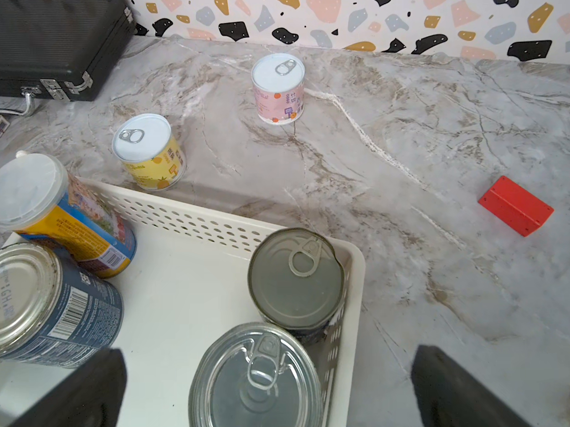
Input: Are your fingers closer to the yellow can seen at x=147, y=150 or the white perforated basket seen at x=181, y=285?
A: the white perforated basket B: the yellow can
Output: A
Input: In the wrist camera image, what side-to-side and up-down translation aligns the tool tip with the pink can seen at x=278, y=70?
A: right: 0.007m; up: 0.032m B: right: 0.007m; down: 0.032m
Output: A
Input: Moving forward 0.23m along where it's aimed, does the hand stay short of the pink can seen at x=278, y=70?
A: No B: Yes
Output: B
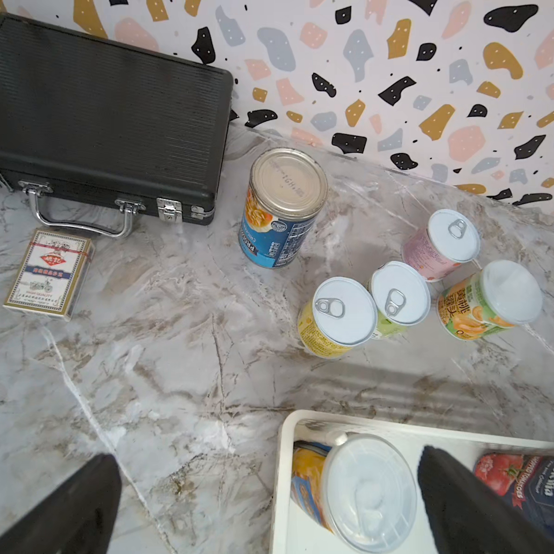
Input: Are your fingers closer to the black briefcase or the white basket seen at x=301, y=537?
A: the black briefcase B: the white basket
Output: B
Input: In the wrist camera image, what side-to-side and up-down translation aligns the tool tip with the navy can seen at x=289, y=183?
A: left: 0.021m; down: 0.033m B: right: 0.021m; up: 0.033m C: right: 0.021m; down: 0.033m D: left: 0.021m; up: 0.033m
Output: B
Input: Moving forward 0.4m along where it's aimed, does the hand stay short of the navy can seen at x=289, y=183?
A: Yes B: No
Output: B
